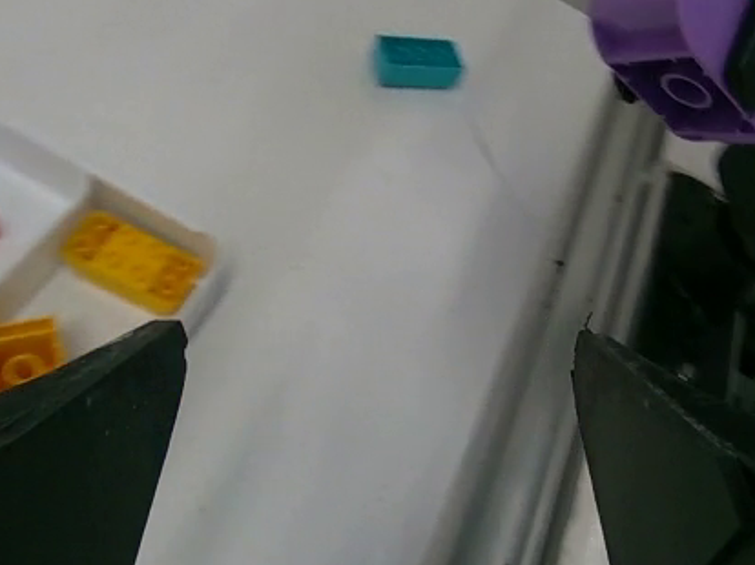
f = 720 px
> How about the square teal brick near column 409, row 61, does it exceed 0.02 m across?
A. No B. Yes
B.
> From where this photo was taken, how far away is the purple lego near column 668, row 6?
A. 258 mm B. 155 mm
B.
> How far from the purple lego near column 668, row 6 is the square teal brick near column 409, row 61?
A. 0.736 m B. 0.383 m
B.
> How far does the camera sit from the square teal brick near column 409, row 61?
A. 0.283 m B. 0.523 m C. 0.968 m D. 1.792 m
B.
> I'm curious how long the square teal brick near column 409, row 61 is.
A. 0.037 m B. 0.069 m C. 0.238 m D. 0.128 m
B.
